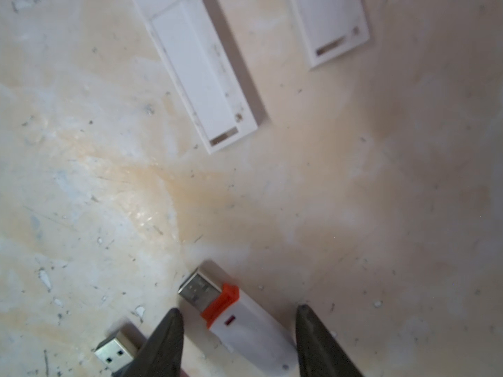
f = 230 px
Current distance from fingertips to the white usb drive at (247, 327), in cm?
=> 0.4 centimeters
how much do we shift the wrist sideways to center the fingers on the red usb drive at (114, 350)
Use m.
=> left 0.051 meters
